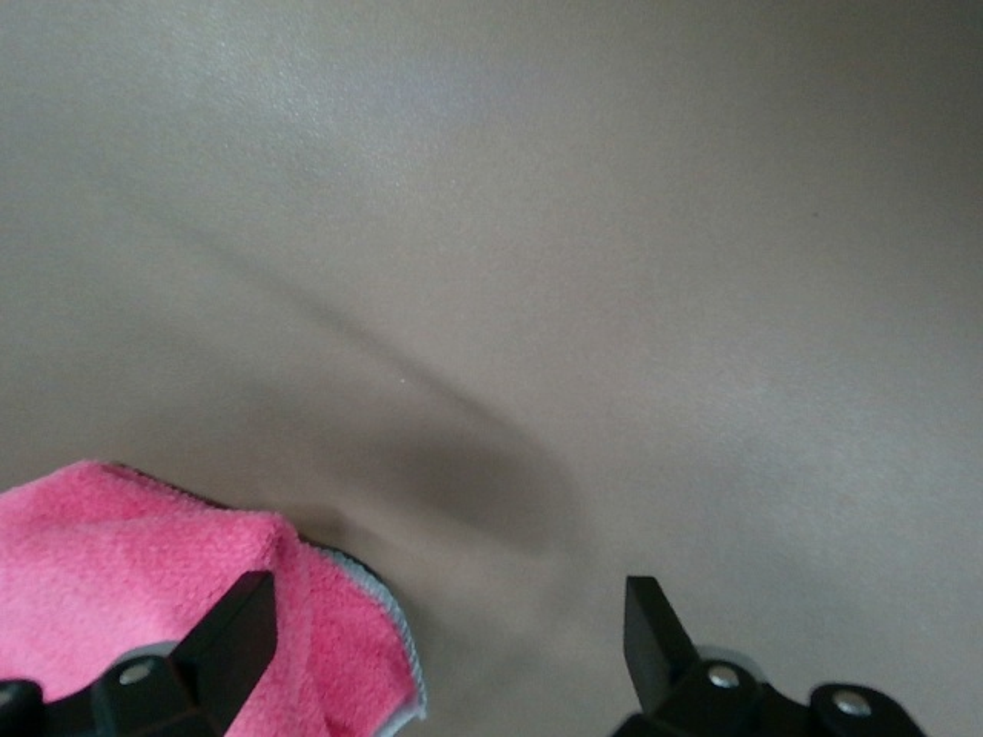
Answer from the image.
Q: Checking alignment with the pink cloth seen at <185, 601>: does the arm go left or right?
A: left
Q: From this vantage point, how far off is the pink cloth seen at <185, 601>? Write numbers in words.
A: fifteen centimetres
